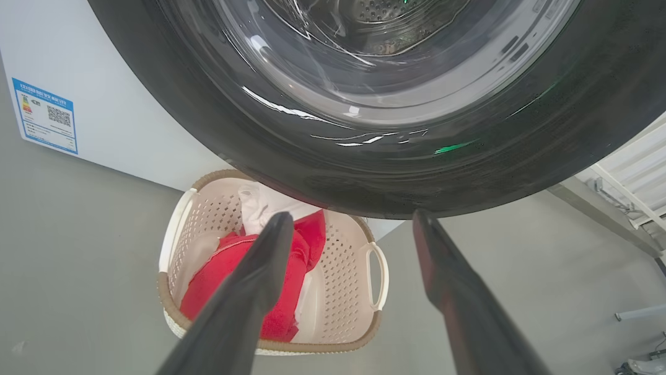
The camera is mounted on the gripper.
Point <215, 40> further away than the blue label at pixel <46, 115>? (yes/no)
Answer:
no
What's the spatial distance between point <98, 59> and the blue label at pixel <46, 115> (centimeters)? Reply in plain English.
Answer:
The segment joining point <98, 59> and the blue label at pixel <46, 115> has a length of 14.5 centimeters.
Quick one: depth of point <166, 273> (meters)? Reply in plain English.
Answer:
Point <166, 273> has a depth from the camera of 0.324 meters.
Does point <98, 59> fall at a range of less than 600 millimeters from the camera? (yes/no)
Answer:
yes
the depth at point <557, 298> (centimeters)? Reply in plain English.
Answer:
Point <557, 298> has a depth from the camera of 101.3 centimeters.
